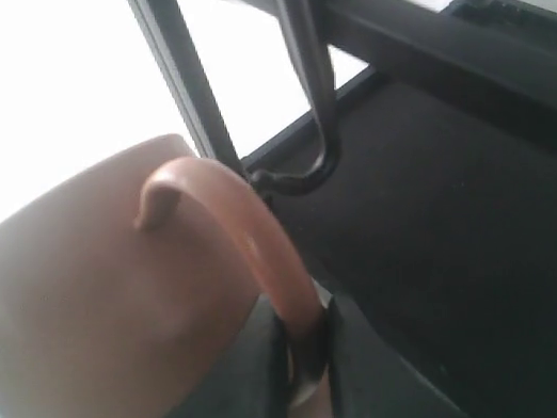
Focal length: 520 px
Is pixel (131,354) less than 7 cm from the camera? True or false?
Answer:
False.
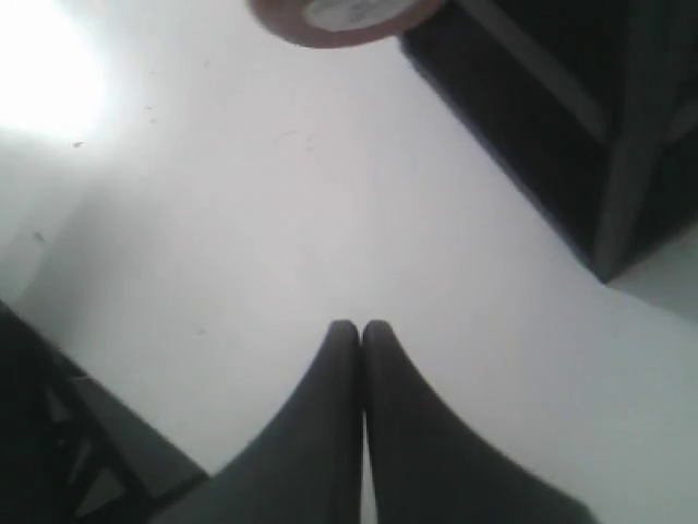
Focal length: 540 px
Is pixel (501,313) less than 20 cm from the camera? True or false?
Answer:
False.
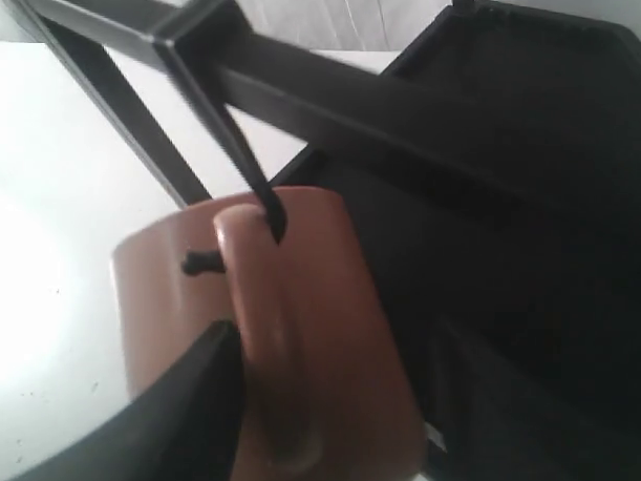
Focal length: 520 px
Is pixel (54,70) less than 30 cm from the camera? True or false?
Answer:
False.
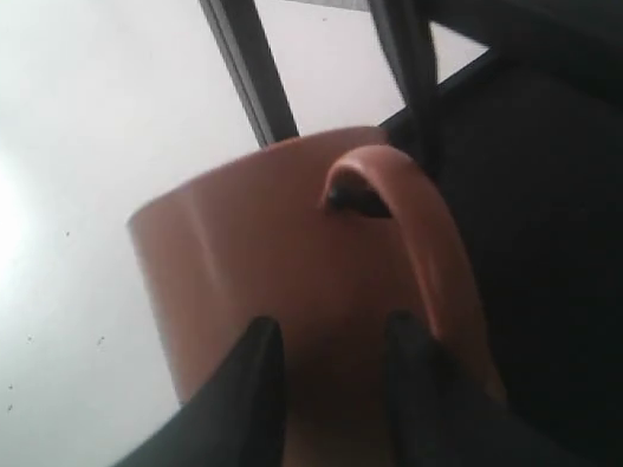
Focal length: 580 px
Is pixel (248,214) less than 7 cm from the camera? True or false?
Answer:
False.
